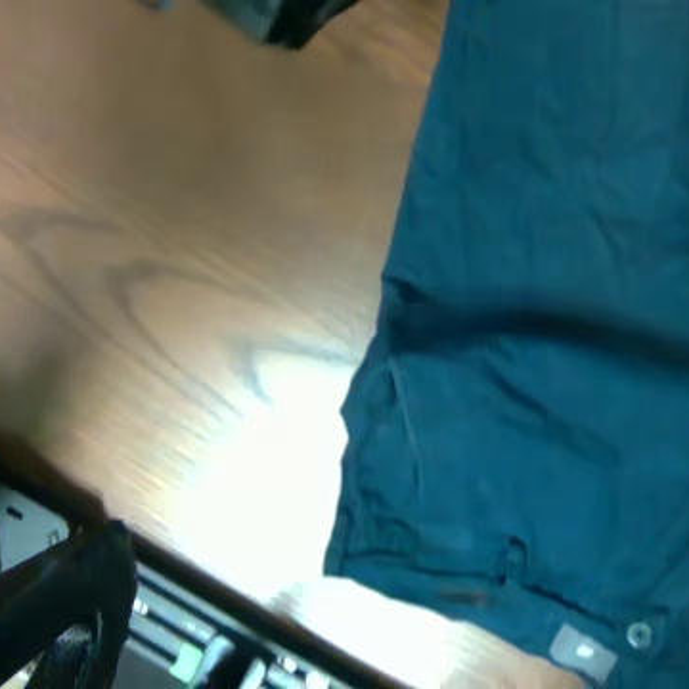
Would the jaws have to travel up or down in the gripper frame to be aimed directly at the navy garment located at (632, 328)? In gripper coordinates, pointing straight at the navy garment located at (632, 328) requires the gripper to move down.
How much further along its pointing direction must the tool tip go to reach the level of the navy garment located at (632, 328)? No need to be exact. 29 cm ahead.
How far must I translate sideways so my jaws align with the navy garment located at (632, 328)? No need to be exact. 12 cm right to line up with the navy garment located at (632, 328).
